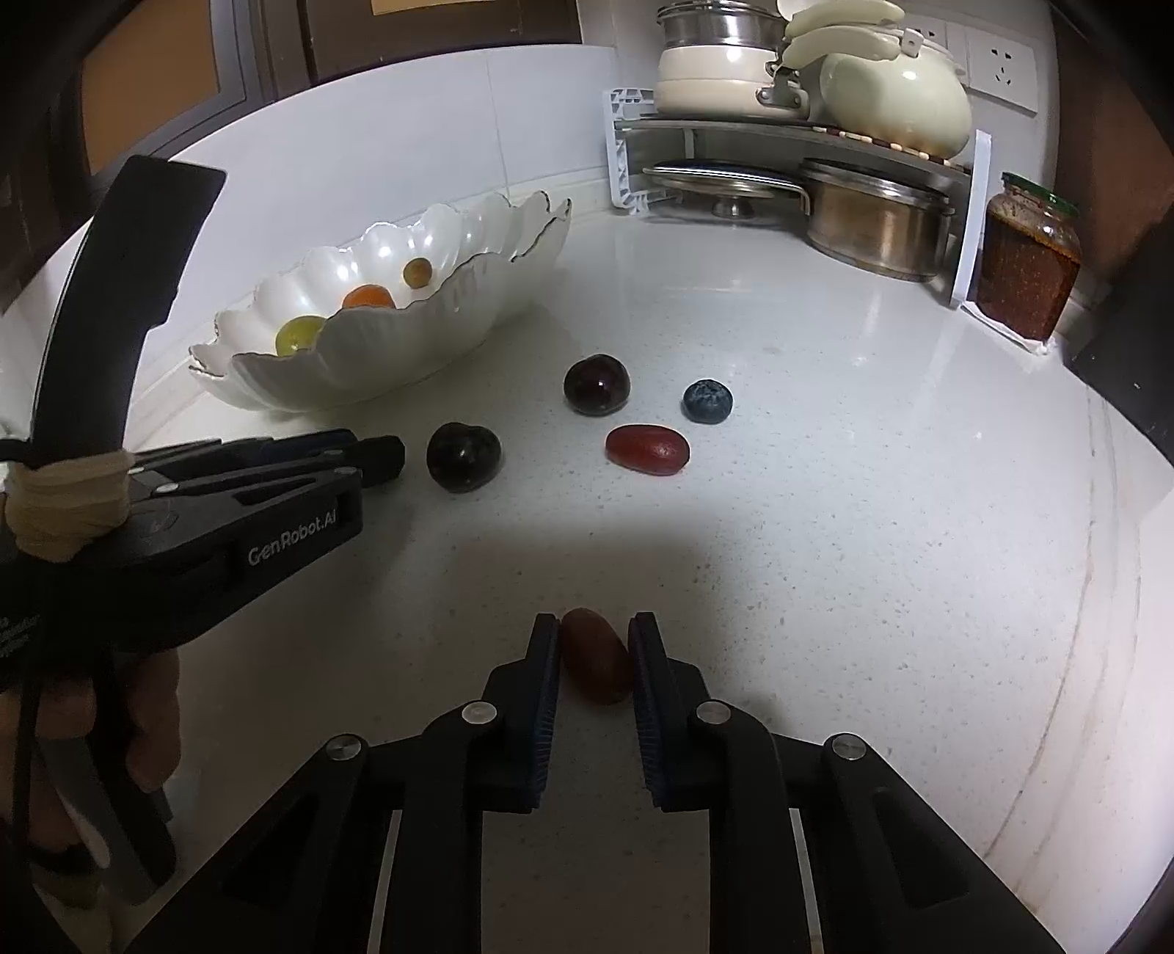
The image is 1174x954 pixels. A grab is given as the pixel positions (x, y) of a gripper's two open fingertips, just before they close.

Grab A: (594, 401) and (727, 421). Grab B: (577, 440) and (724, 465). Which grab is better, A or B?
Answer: B

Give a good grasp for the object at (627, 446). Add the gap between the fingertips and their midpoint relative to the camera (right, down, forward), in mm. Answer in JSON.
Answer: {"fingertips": [[590, 454], [704, 462]], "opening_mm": 46, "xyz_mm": [21, -18, 176]}

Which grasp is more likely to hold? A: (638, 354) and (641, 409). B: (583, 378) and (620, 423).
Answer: B

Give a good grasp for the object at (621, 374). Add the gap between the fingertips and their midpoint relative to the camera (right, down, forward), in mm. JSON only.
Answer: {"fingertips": [[546, 432], [647, 371]], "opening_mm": 63, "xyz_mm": [3, -48, 202]}

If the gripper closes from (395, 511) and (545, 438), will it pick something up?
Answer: Yes

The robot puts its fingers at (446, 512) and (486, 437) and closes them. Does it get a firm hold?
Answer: Yes

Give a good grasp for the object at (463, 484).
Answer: [[415, 472], [529, 468]]

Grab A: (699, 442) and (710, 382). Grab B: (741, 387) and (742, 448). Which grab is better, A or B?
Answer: A

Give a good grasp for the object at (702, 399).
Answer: [[662, 402], [752, 418]]

